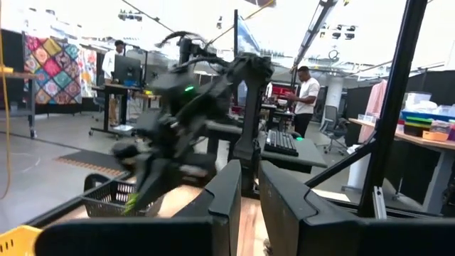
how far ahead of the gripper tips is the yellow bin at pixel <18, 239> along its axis Approx. 0.180 meters.
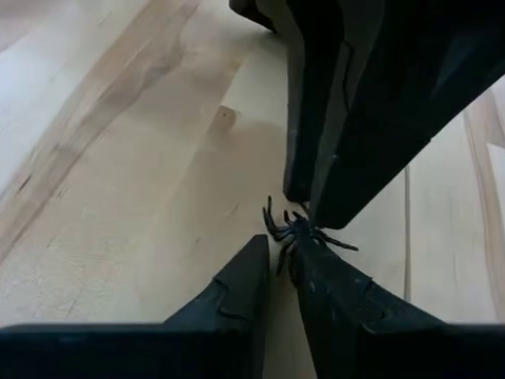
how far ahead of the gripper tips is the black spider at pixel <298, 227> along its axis Approx. 0.012 meters.
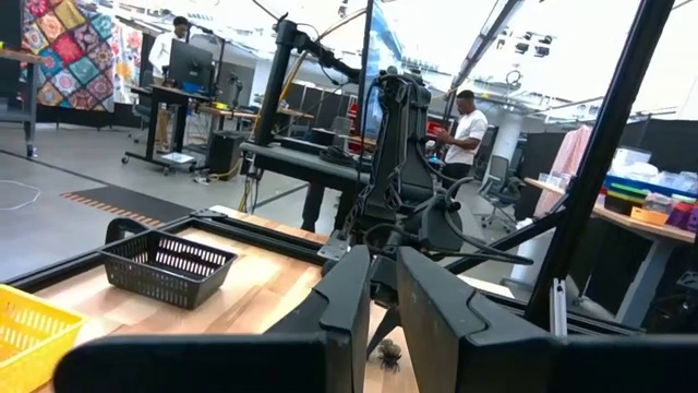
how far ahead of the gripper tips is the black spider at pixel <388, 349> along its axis Approx. 0.297 meters.
